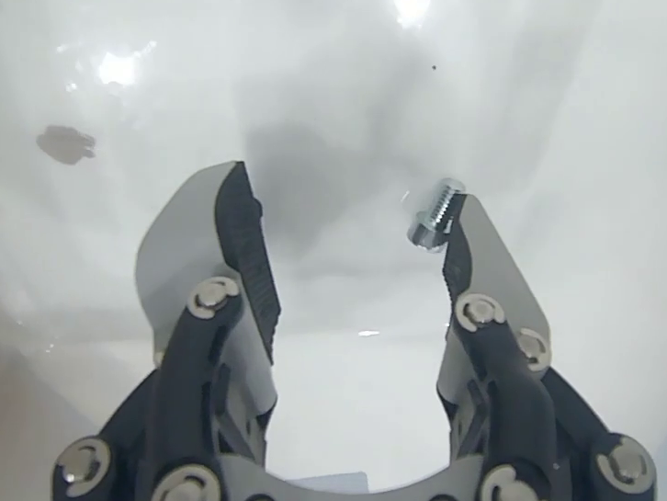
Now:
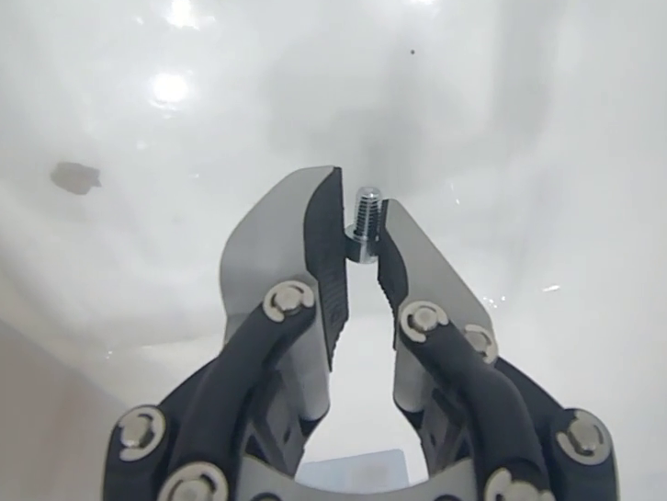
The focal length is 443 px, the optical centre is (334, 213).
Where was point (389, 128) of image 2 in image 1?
[408, 135]
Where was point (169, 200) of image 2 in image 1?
[162, 185]
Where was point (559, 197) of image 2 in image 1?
[558, 224]
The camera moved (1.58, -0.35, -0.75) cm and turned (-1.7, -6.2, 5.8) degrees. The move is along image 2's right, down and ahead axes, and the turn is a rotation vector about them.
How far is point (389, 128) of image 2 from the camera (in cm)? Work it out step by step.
Same point in image 1: (408, 135)
Lens distortion: small
Corrected for the turn = (408, 135) rotated by (1.7, 6.2, -5.8) degrees = (450, 110)
Parallax in x = 450 − 389 = 61 px
Pixels from centre = 450 − 334 = 116 px
Depth = (focal length × move right − pixels from centre × move ahead) ÷ parallax = (443 × 1.58 − 116 × (-0.75)) ÷ 61 = (699.94 − (-87)) ÷ 61 = 786.94 ÷ 61 = 12.9 cm
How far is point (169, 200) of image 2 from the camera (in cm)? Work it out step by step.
Same point in image 1: (162, 185)
Lens distortion: small
Corrected for the turn = (162, 185) rotated by (1.7, 6.2, -5.8) degrees = (212, 188)
Parallax in x = 212 − 169 = 43 px
Pixels from centre = 212 − 334 = -122 px
Depth = (focal length × move right − pixels from centre × move ahead) ÷ parallax = (443 × 1.58 − (-122) × (-0.75)) ÷ 43 = (699.94 − 91.5) ÷ 43 = 608.44 ÷ 43 = 14.1 cm
